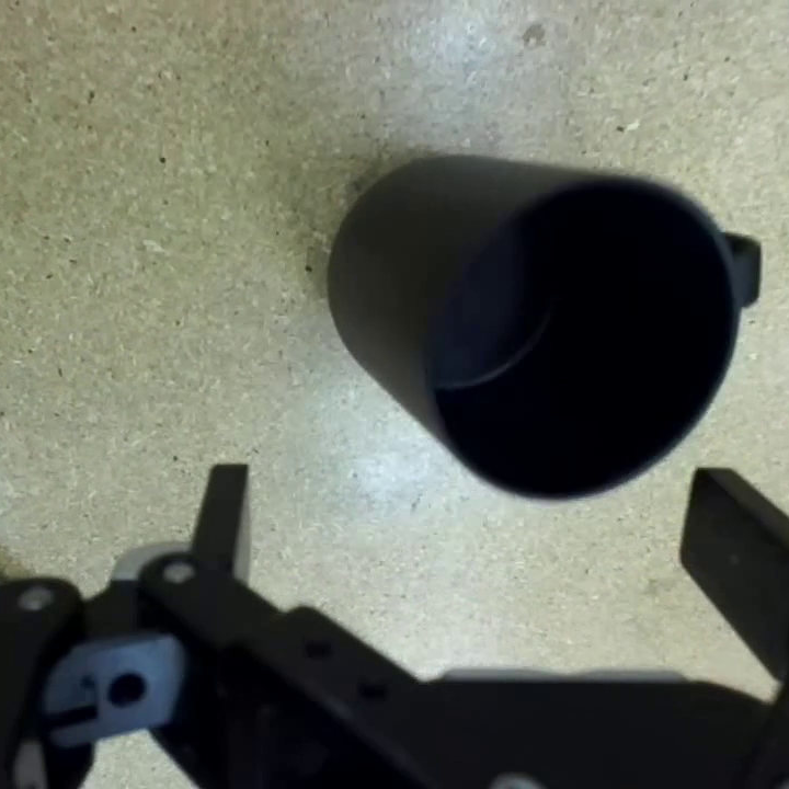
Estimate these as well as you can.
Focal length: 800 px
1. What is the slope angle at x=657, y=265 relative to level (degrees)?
85 degrees
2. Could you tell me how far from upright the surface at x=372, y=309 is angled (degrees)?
4 degrees
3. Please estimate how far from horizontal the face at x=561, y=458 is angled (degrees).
85 degrees
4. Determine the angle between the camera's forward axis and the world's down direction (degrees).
28 degrees
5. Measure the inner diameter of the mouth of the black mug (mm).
79 mm
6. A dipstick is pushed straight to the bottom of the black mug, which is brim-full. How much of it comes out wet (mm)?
86 mm
